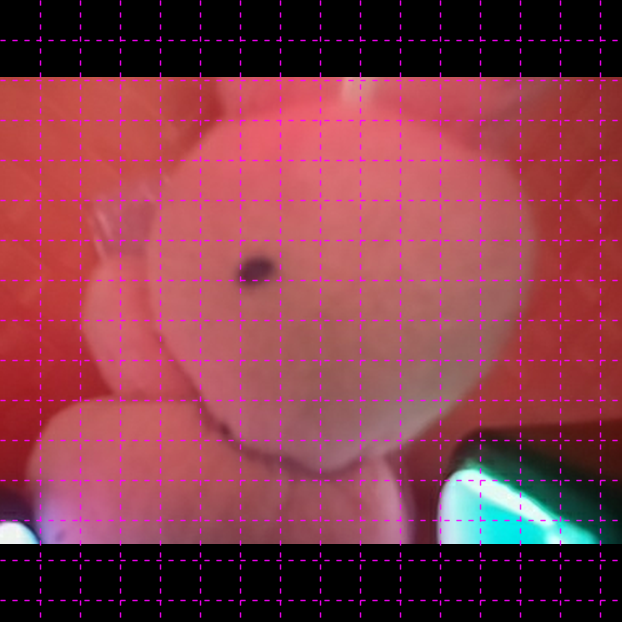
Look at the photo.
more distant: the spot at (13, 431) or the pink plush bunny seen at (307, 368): The spot at (13, 431)
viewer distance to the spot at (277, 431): 1.8 inches
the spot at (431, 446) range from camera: 3.2 inches
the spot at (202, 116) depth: 2.8 inches
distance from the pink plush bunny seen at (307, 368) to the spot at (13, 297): 1.9 inches
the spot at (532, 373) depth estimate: 3.3 inches
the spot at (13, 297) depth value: 2.7 inches
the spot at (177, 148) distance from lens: 2.8 inches
